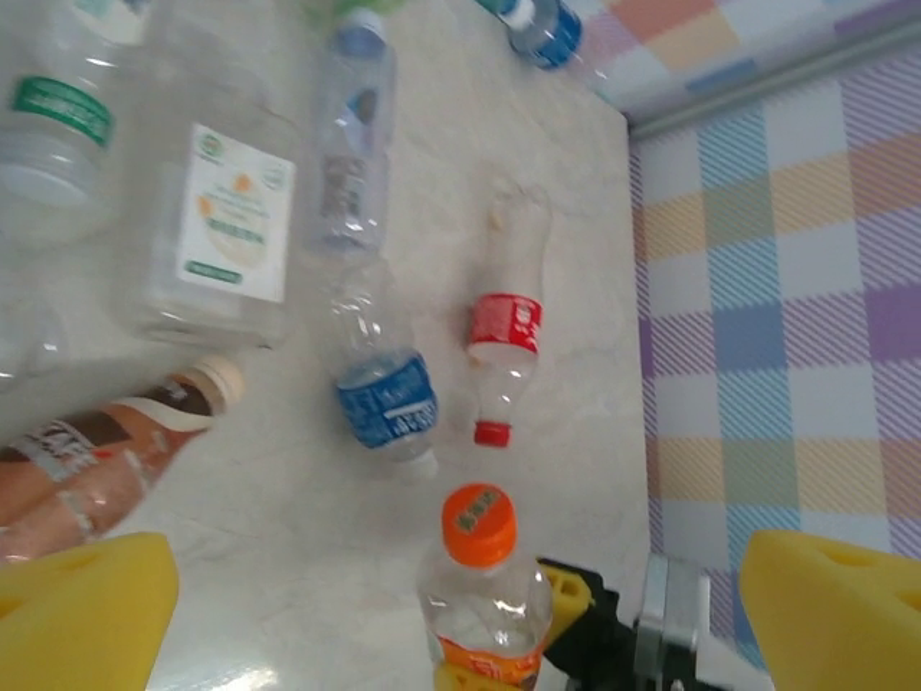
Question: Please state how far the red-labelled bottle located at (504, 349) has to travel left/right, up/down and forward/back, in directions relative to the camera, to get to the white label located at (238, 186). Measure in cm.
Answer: 16.2 left, then 9.0 up, then 16.4 back

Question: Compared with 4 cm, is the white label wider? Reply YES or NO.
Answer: YES

